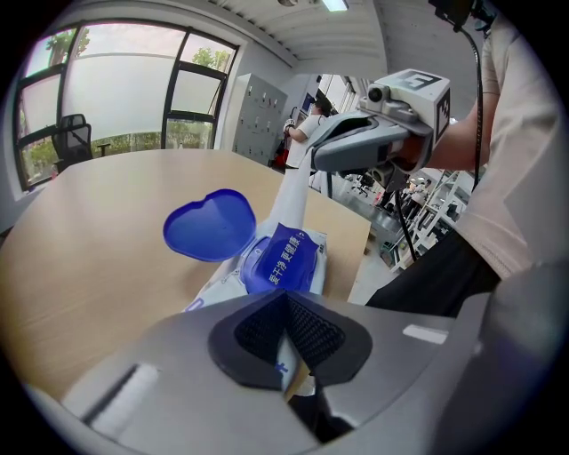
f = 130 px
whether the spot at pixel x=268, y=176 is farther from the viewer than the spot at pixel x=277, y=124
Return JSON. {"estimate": false}
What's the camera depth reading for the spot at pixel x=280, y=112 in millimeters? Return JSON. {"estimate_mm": 2171}
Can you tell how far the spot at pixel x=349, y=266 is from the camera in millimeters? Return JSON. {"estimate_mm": 244}
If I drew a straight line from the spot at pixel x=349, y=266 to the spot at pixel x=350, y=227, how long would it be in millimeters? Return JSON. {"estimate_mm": 178}
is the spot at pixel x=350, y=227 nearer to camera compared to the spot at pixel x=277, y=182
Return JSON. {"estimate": true}
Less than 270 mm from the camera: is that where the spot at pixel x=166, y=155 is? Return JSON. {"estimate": false}
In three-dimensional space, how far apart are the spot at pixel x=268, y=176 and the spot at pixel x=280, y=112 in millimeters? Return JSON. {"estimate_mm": 2569}
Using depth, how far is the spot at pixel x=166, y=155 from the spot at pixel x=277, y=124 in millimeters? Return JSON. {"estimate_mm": 2585}
